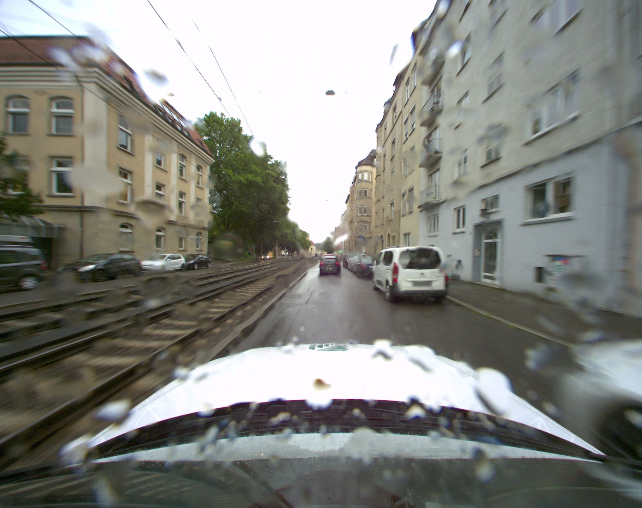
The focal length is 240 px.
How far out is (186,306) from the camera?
6.76m

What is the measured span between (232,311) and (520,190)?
10.1 meters

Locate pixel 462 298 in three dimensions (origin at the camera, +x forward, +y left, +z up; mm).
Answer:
(7344, -4183, -1368)

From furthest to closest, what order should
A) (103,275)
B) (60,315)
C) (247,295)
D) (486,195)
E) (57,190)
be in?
1. (57,190)
2. (103,275)
3. (486,195)
4. (247,295)
5. (60,315)

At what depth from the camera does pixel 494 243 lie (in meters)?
11.0

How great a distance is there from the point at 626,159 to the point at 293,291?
32.6 feet

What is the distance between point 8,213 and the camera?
11894 millimetres

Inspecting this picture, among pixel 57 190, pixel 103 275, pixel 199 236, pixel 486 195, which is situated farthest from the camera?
pixel 199 236

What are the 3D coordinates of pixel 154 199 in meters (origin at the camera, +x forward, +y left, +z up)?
(22.91, 16.26, 4.98)

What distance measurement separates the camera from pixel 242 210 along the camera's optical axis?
4047 cm

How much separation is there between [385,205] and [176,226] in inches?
915

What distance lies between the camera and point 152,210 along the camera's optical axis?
2259 centimetres

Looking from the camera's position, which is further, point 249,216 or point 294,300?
point 249,216

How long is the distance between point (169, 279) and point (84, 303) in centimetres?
545

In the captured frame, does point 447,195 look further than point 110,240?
No

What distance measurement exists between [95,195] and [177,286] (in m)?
12.3

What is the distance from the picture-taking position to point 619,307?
17.7 ft

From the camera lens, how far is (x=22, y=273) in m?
9.15

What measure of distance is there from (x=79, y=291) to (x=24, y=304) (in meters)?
2.84

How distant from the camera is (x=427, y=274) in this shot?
6755 millimetres

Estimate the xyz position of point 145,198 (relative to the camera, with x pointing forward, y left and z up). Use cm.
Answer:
(2142, 1610, 477)

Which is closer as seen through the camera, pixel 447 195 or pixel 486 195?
pixel 486 195

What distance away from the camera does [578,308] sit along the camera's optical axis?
5970 mm
